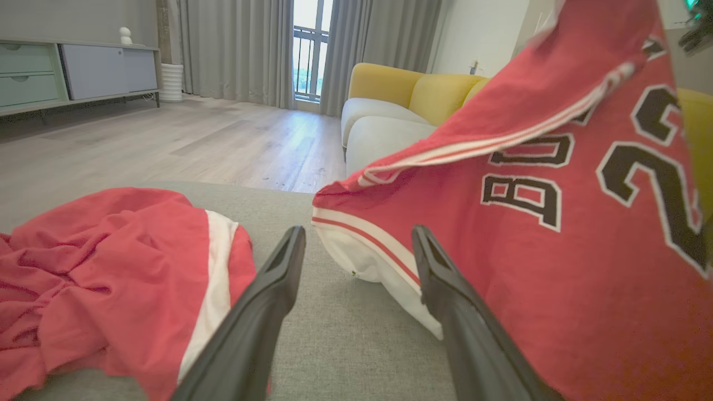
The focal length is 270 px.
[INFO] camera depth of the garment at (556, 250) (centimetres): 15.1
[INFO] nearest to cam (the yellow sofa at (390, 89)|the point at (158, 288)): point at (158, 288)
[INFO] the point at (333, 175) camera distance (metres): 1.580
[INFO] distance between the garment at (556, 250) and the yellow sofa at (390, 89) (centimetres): 272.4
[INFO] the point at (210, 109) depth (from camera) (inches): 104.1
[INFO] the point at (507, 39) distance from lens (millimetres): 1687
